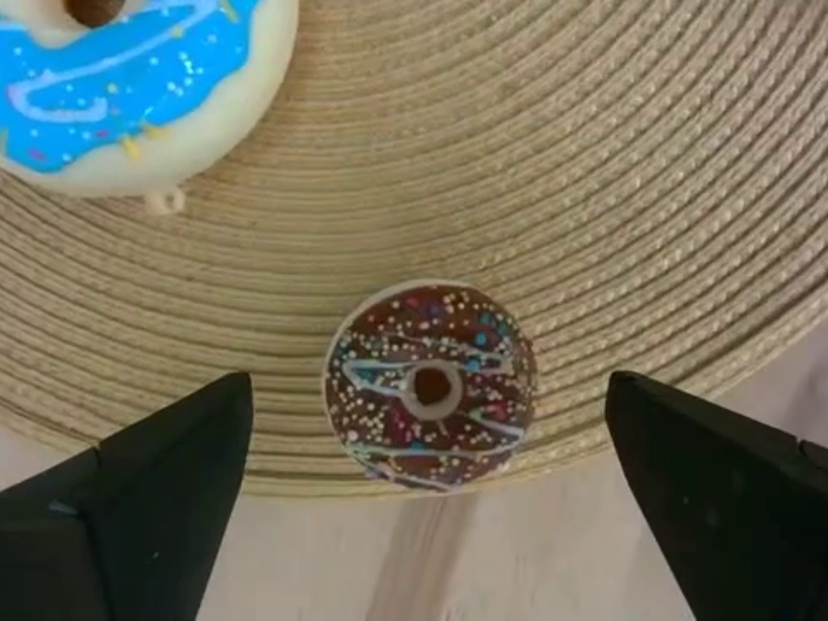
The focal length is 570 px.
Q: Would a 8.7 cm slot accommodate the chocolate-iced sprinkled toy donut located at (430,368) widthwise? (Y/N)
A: Y
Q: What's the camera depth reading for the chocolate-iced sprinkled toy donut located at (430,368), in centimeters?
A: about 12.0 cm
